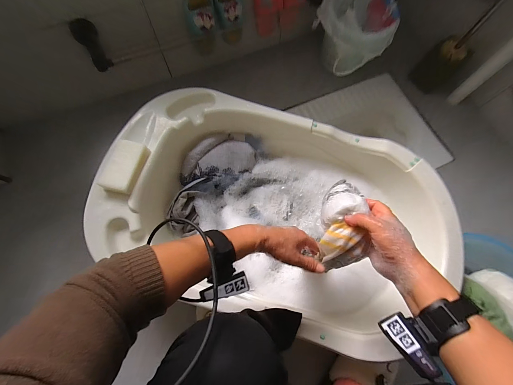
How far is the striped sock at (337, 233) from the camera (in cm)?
41.9
